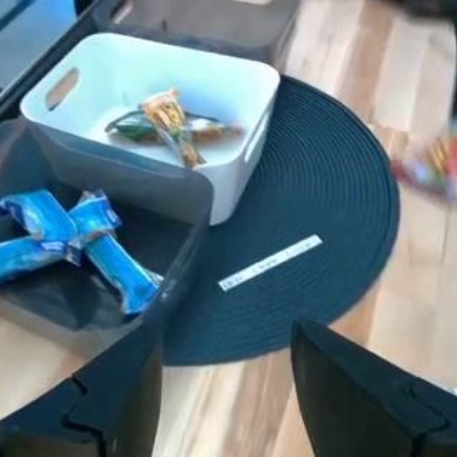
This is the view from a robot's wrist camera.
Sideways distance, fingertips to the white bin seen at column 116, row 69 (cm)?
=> My estimate is 8.3 cm left.
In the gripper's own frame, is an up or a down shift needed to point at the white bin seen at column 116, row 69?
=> It's up.
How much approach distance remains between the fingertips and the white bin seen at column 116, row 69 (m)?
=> Something like 0.408 m.
